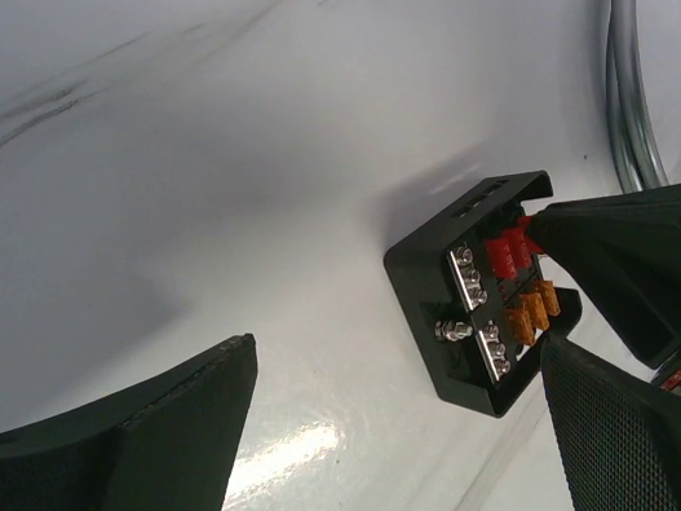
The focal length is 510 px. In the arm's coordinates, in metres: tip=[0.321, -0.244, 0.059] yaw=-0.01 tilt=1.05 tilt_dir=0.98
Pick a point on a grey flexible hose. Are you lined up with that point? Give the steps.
Grey flexible hose: at (635, 152)
Going straight down, the gripper lands at: (285, 322)
Error right in the picture ≈ 0.255 m
Error up in the picture ≈ 0.092 m
Picture right, in the arm's axes = (cos(yaw), sin(yaw)) = (cos(-0.01), sin(-0.01)) = (1.000, -0.010)
Picture up, in the arm's axes = (-sin(yaw), cos(yaw)) = (0.010, 1.000)
Move = error right · picture right + error up · picture up = 0.255 · (1.000, -0.010) + 0.092 · (0.010, 1.000) = (0.256, 0.089) m
Goal = tip + move = (0.321, -0.244) + (0.256, 0.089) = (0.577, -0.155) m
Length of the move = √(0.256² + 0.089²) = 0.271 m
Lined up (within 0.02 m)? 0.271 ≥ 0.02, so no
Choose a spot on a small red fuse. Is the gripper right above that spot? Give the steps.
Small red fuse: at (499, 252)
Going straight down, the gripper lands at: (285, 322)
Error right in the picture ≈ 0.088 m
Error up in the picture ≈ 0.025 m
Picture right, in the arm's axes = (cos(yaw), sin(yaw)) = (cos(-0.01), sin(-0.01)) = (1.000, -0.010)
Picture up, in the arm's axes = (-sin(yaw), cos(yaw)) = (0.010, 1.000)
Move = error right · picture right + error up · picture up = 0.088 · (1.000, -0.010) + 0.025 · (0.010, 1.000) = (0.088, 0.024) m
Goal = tip + move = (0.321, -0.244) + (0.088, 0.024) = (0.409, -0.220) m
Length of the move = √(0.088² + 0.024²) = 0.091 m
Lined up (within 0.02 m)? 0.091 ≥ 0.02, so no
